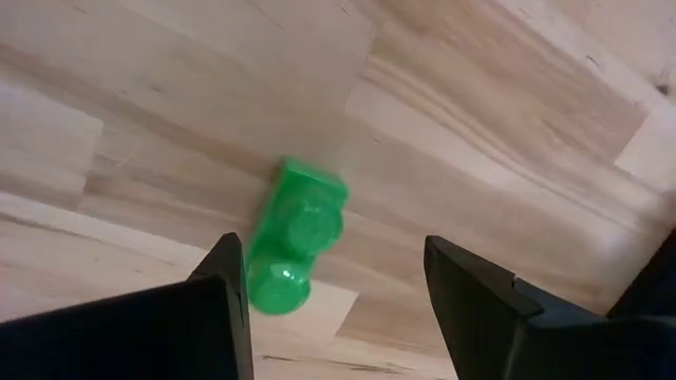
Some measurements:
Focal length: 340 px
From the camera, pixel 369,253 is more distant than the two-stud green block at 293,236 by 5.5 centimetres.
Of pixel 104,147 and pixel 118,317, the one nearer the lens is pixel 118,317.
Pixel 260,341 is at a depth of 19.5 centimetres.
